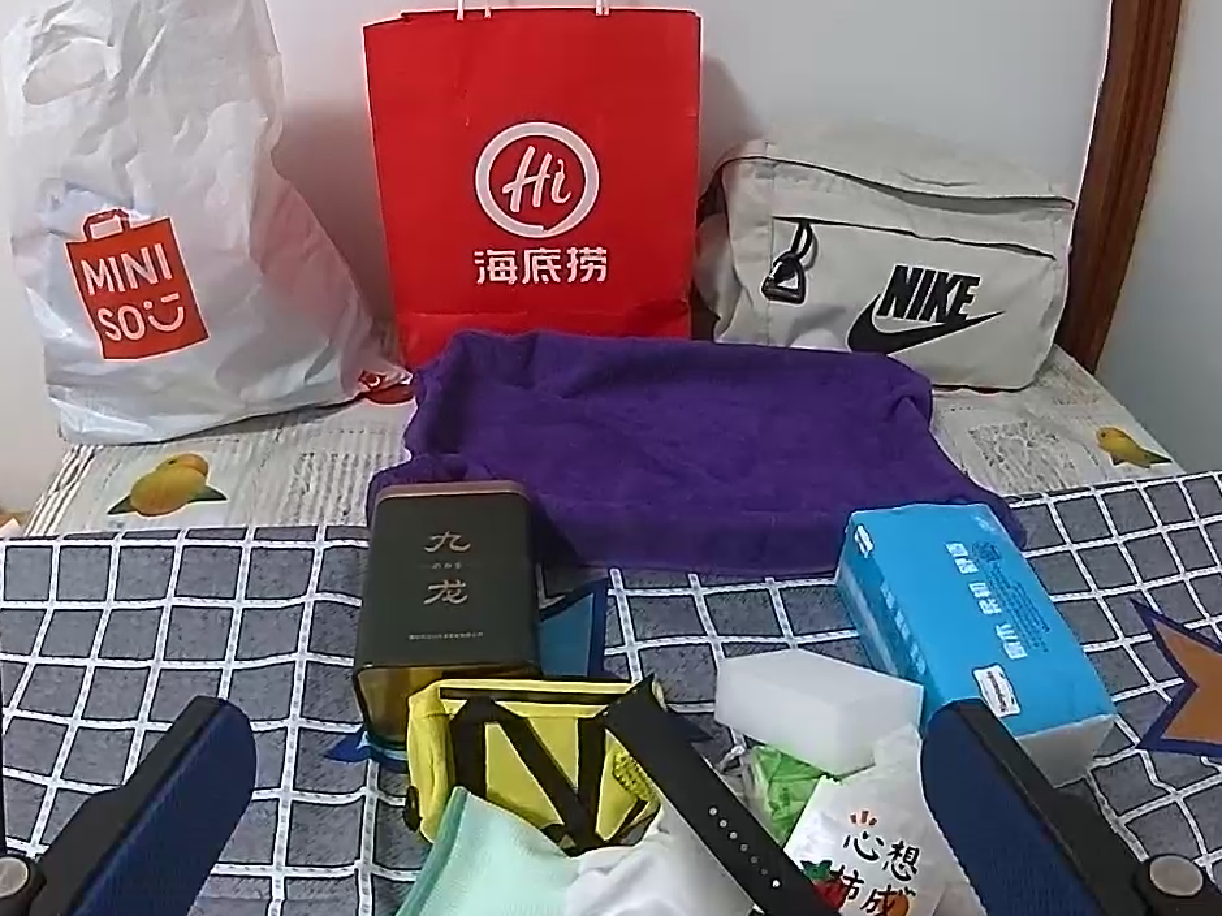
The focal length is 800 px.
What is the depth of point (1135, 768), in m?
0.32
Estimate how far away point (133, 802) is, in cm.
7.5
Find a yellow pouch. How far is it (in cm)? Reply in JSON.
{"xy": [527, 744], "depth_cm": 31.4}
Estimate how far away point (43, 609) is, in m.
0.39
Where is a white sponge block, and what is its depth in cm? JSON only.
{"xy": [824, 709], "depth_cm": 29.7}
